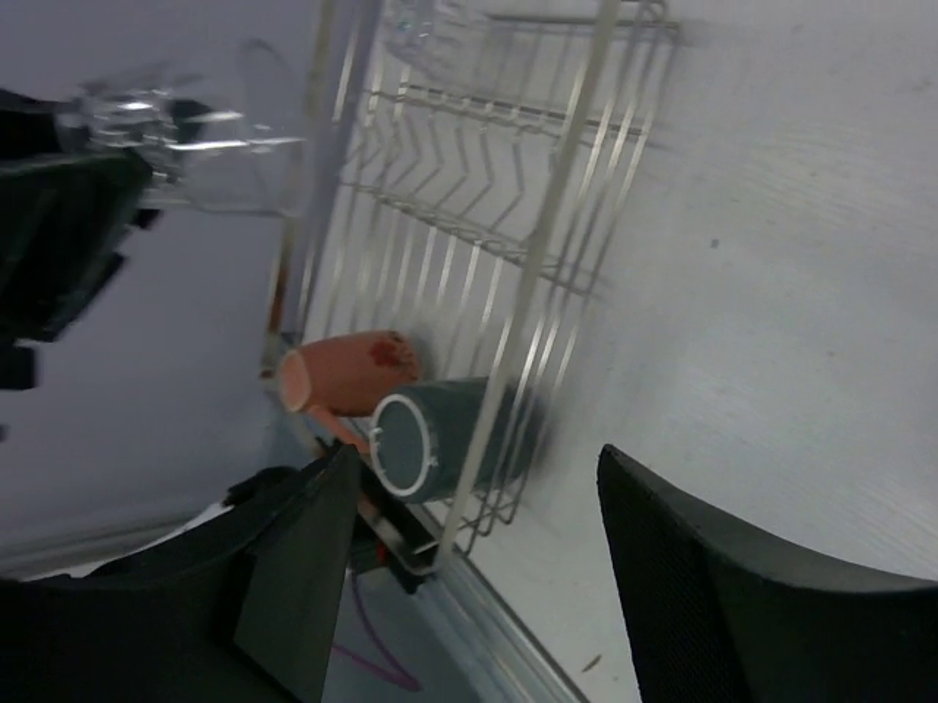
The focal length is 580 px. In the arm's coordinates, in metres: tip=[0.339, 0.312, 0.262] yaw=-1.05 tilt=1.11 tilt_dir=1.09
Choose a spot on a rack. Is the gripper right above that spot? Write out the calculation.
Rack: at (487, 175)
Going straight down, the gripper lands at: (808, 386)
Offset right in the picture ≈ -0.253 m
Offset up in the picture ≈ 0.169 m
Picture right, in the arm's axes = (cos(yaw), sin(yaw)) = (cos(-1.05), sin(-1.05)) = (0.498, -0.867)
Picture up, in the arm's axes = (-sin(yaw), cos(yaw)) = (0.867, 0.498)
Move = offset right × picture right + offset up × picture up = -0.253 × (0.498, -0.867) + 0.169 × (0.867, 0.498) = (0.021, 0.304) m
Goal = tip + move = (0.339, 0.312) + (0.021, 0.304) = (0.360, 0.616) m
Length of the move = √(0.021² + 0.304²) = 0.305 m
Lined up (within 0.02 m)? 0.305 ≥ 0.02, so no
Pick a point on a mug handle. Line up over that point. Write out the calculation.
Mug handle: at (324, 416)
Going straight down, the gripper lands at: (808, 386)
Offset right in the picture ≈ -0.338 m
Offset up in the picture ≈ -0.037 m
Picture right, in the arm's axes = (cos(yaw), sin(yaw)) = (cos(-1.05), sin(-1.05)) = (0.498, -0.867)
Picture up, in the arm's axes = (-sin(yaw), cos(yaw)) = (0.867, 0.498)
Move = offset right × picture right + offset up × picture up = -0.338 × (0.498, -0.867) + (-0.037) × (0.867, 0.498) = (-0.200, 0.275) m
Goal = tip + move = (0.339, 0.312) + (-0.200, 0.275) = (0.139, 0.587) m
Length of the move = √((-0.200)² + 0.275²) = 0.340 m
Already lined up (within 0.02 m)? 0.340 ≥ 0.02, so no
